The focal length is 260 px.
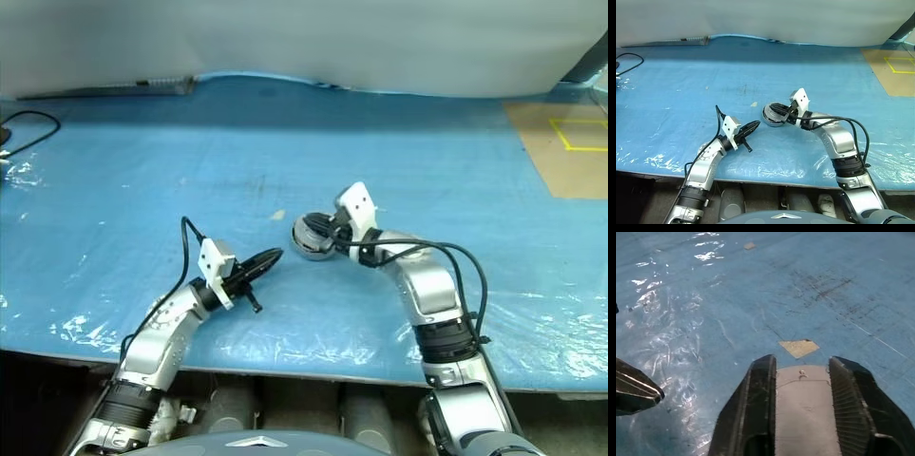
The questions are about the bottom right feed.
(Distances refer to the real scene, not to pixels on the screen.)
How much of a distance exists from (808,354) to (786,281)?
0.12 m

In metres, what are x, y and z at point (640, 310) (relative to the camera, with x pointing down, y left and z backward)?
(-0.040, 0.147, -0.305)

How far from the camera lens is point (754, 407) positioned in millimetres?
68

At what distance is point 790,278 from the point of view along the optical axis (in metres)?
0.30

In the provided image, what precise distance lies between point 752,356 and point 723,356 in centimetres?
2.5

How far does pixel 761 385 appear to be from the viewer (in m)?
0.08

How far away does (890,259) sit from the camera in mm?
304

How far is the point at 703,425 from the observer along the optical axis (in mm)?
184

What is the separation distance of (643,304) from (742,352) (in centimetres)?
16.4

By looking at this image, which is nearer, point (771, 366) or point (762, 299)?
point (771, 366)

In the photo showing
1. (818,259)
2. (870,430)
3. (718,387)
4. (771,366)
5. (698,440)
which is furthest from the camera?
(818,259)

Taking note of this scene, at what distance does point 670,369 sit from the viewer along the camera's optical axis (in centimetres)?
22.8

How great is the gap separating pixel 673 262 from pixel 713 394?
263 mm

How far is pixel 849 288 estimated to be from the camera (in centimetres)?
27.3

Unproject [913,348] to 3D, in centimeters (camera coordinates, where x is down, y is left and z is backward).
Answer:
(0.3, -11.9, -20.2)

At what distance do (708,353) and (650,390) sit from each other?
102 mm

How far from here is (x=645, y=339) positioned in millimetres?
263

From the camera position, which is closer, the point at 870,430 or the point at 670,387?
the point at 870,430

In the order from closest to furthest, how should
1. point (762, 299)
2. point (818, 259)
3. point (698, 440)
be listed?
point (698, 440)
point (762, 299)
point (818, 259)

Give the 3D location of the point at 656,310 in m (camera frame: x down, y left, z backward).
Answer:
(-0.039, 0.126, -0.300)

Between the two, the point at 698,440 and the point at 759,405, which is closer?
the point at 759,405

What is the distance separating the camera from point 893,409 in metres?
0.07

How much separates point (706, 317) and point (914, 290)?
0.709 ft
